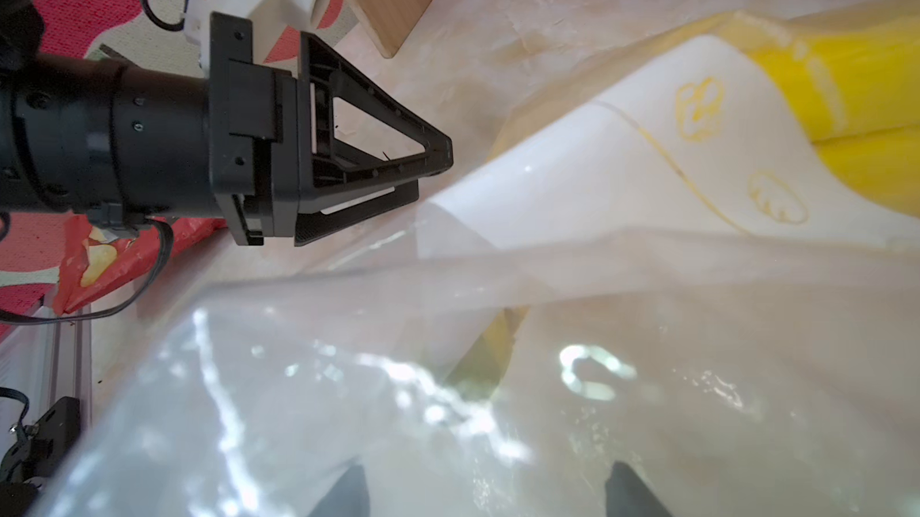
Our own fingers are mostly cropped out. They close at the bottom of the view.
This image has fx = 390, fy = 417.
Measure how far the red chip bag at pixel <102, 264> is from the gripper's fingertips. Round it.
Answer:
42 cm.
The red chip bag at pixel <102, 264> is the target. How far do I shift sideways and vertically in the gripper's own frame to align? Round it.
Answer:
Left 34 cm; down 6 cm.
